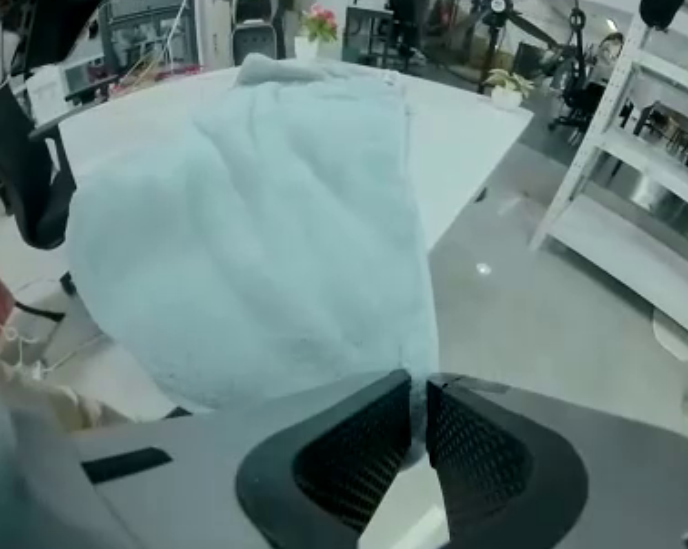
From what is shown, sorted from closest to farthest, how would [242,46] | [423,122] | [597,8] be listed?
[423,122]
[242,46]
[597,8]

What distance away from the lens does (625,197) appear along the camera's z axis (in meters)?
1.05

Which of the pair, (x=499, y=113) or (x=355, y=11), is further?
(x=355, y=11)

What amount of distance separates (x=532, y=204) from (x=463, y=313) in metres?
1.04

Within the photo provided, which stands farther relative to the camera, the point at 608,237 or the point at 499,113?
the point at 608,237

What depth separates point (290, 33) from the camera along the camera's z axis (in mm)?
2174

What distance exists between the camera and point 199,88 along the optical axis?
0.46m

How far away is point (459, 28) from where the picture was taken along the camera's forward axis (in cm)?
90.2

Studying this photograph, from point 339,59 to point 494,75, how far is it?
3.01m

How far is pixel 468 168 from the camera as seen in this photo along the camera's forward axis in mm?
246

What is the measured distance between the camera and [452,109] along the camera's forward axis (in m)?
0.38

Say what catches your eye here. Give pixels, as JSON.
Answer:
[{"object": "towel", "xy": [257, 231]}]

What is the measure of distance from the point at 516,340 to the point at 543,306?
24.2 cm

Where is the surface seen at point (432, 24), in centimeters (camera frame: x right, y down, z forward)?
(118.2, -404.3, 322.3)

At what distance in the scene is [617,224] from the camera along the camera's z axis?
103.2 centimetres

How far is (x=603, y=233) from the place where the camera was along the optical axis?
98.9 cm

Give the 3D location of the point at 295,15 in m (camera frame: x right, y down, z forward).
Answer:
(-0.631, -2.438, 2.054)

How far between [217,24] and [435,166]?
291.5 cm
